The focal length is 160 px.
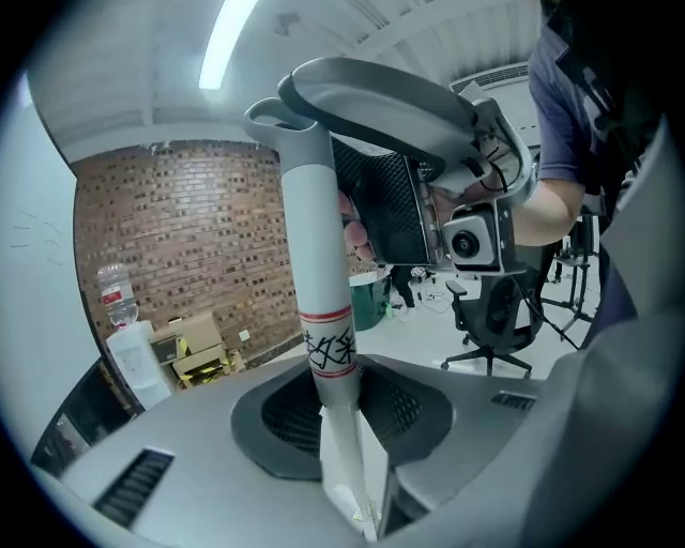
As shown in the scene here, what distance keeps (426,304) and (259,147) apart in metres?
3.035

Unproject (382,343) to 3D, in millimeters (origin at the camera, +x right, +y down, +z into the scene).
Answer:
(478, 789, 1548)

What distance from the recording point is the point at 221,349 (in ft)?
3.180

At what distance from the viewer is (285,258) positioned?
1.794 m

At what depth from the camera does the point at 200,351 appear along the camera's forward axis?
2.933 feet

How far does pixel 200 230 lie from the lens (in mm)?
1206

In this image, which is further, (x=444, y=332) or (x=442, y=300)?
(x=442, y=300)

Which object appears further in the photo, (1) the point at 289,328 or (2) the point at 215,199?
(1) the point at 289,328

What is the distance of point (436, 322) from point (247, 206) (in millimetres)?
2442

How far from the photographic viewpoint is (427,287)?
276.0 cm

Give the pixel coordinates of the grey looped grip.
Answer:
(375, 92)

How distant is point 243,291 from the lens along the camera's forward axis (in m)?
1.465

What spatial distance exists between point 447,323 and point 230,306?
89.92 inches

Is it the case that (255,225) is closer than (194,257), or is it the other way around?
(194,257)

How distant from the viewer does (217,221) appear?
131.3cm

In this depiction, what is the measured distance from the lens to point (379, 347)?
58.51 inches

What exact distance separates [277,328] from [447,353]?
1710mm

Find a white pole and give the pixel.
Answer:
(318, 268)

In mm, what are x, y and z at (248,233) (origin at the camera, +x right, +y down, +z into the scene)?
(-900, -344, 1520)
